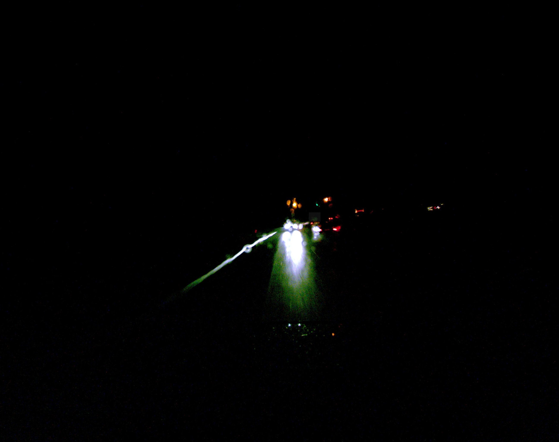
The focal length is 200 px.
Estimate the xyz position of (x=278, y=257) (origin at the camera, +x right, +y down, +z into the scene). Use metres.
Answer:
(-0.09, 1.63, 9.24)

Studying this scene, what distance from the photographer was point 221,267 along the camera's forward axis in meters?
7.12

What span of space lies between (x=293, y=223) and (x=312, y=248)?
22.2 meters

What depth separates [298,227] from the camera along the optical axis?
107ft

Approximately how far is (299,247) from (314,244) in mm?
1450

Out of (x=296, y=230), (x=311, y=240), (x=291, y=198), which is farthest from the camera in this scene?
(x=291, y=198)

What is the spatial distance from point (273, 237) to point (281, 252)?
10.5m

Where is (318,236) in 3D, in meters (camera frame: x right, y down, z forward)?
(3.39, 1.20, 17.35)

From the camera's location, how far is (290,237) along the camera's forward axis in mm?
18749

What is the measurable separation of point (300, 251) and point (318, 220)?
34757mm

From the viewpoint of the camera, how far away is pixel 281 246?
500 inches

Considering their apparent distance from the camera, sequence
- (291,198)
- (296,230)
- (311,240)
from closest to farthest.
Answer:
(311,240)
(296,230)
(291,198)

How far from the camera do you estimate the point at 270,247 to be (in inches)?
504

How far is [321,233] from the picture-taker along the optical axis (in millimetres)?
16488

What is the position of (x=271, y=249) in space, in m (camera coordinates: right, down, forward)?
(-0.57, 1.59, 12.04)

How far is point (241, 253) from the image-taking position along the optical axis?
10.2 meters

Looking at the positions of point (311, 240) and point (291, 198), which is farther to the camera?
point (291, 198)

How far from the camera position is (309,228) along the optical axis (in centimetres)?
3399

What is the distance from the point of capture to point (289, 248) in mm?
11776

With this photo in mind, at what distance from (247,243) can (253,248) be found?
2.13 meters

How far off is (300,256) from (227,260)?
3.18 metres
